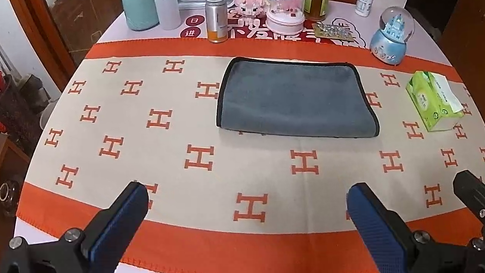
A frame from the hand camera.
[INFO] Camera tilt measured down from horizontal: 58°
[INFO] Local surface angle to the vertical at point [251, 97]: 82°
